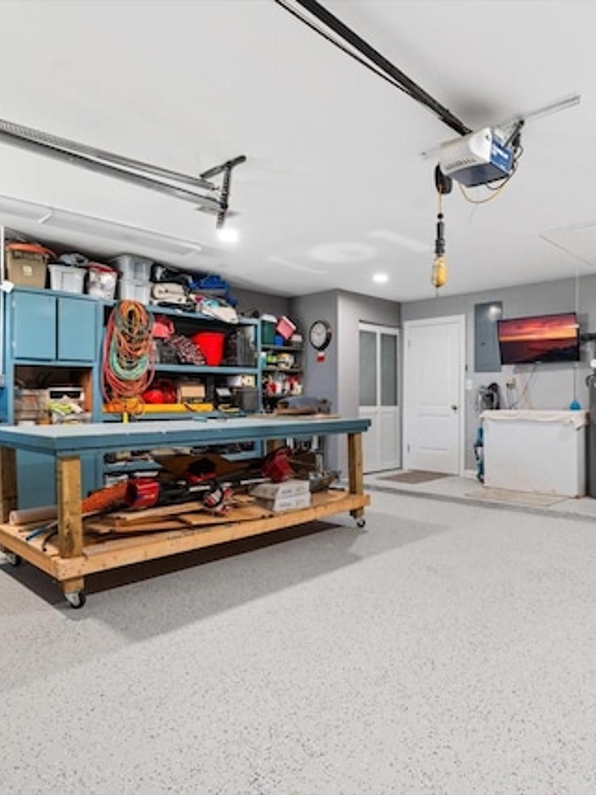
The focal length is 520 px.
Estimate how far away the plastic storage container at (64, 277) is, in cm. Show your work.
Edges: (47, 272), (86, 272)
Physical size: about 35.3 cm
Size in pixels = 86 - 47 = 39 px
Depth = focal length * physical size / size in pixels = 520 * 35.3 / 39 = 470.7 cm
